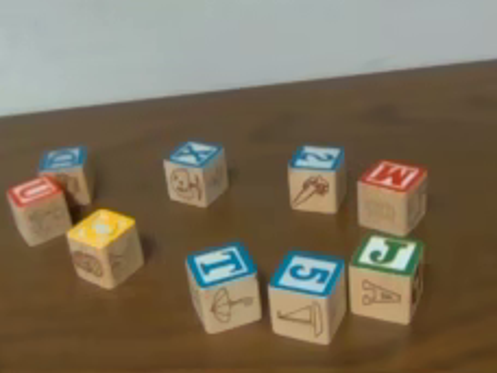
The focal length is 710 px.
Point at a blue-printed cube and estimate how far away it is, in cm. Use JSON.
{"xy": [221, 275], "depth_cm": 34.6}
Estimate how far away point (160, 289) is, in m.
0.393
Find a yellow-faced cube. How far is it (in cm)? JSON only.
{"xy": [105, 245], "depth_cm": 38.7}
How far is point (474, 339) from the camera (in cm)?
32.8
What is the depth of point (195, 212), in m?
0.455
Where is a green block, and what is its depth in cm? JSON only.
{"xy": [386, 254], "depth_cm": 34.3}
